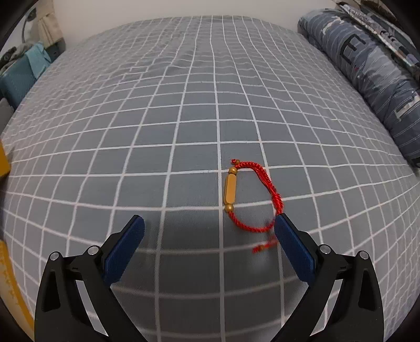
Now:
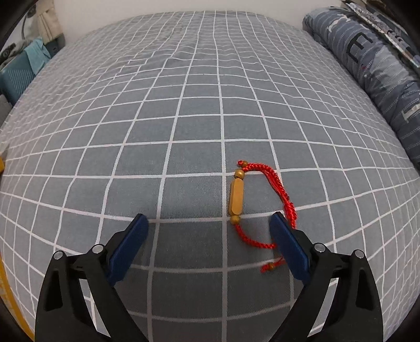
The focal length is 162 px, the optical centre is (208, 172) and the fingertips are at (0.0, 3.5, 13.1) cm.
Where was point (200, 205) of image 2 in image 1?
[200, 196]
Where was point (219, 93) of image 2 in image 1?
[216, 100]
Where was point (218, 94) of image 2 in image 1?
[214, 101]
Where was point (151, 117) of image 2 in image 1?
[156, 122]
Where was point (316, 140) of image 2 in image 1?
[304, 140]
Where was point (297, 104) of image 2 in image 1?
[288, 108]
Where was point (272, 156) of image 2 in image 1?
[261, 155]
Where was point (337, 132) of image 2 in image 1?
[326, 133]
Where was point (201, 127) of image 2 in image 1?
[200, 131]
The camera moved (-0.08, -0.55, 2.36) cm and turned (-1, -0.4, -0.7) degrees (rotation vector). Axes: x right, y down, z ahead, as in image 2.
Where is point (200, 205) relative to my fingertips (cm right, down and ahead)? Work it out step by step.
Same point in image 1: (200, 196)
Lens distortion: small
Corrected for the turn = (200, 196) rotated by (1, 0.4, 0.7) degrees = (201, 193)
Shift in y = 193 - 205 = -12 px
Pixels from centre = 193 - 172 = 21 px
Depth = (focal length * move down - pixels from centre * move ahead) / shift = (162 * (-0.55) - 21 * 2.36) / (-12) = (-89.1 - 49.56) / (-12) = -138.66 / (-12) = 11.6 cm
Right of the camera = (x - centre x) * depth / focal length = (200 - 208) * 11.6 / 162 = -0.6 cm
Down from the camera = (y - centre y) * depth / focal length = (205 - 172) * 11.6 / 162 = 2.4 cm
From the fingertips = (right, down, depth) - fingertips = (-0.6, 2.4, 11.6) - (0.0, 3.5, 13.1) = (-0.6, -1.1, -1.5) cm
Between the fingers? maybe
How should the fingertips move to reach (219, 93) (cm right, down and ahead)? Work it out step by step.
Same point in image 1: (216, 100)
Lens distortion: small
Corrected for the turn = (216, 100) rotated by (1, 0.4, 0.7) degrees = (218, 97)
Shift in y = 97 - 93 = 4 px, too small to triangulate
Depth by eye: about 19.5 cm
Right of the camera: about 1.4 cm
Down from the camera: about -10.5 cm
From the fingertips = (right, down, depth) - fingertips = (1.4, -10.5, 19.5) - (0.0, 3.5, 13.1) = (1.4, -14.0, 6.4) cm
Between the fingers? no
